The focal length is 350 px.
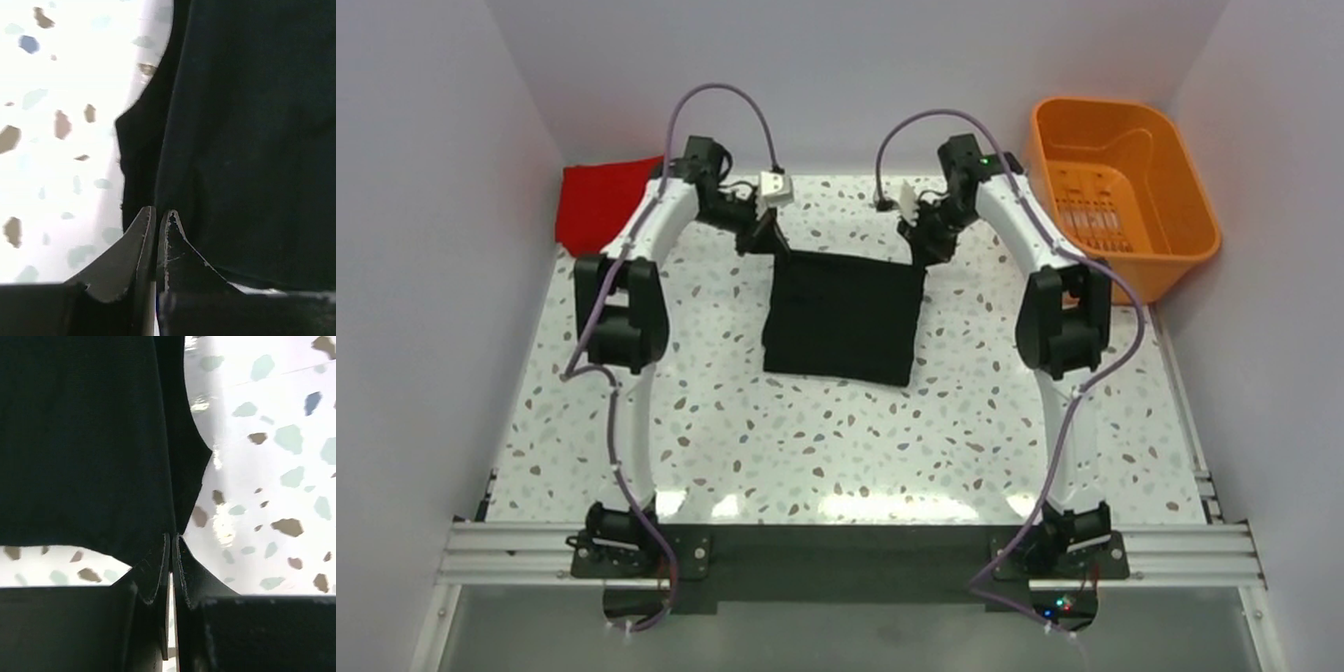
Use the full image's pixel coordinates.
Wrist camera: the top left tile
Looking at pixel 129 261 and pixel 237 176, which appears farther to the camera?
pixel 237 176

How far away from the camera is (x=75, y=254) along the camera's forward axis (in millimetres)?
229

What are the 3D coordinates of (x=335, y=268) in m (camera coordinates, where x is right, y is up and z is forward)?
(0.111, -0.066, 0.226)

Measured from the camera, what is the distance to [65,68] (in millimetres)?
247

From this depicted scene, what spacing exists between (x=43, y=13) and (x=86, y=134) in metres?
0.098

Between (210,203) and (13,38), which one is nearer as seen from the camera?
(210,203)

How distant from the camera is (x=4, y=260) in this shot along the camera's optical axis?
0.742 ft

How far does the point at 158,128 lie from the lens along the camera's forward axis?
238 mm

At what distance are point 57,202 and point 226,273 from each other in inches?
4.73

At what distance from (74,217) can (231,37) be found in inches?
6.18

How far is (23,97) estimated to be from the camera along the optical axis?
0.796ft

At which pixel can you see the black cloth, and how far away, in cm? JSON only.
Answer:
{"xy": [307, 120], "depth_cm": 23.9}

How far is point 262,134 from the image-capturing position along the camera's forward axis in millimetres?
232

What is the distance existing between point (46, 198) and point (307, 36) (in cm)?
21.6

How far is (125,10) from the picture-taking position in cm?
25.6

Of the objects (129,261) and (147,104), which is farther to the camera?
(147,104)

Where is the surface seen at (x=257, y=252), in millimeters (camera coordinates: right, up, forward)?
(58, -54, 224)

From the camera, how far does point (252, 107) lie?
233 millimetres
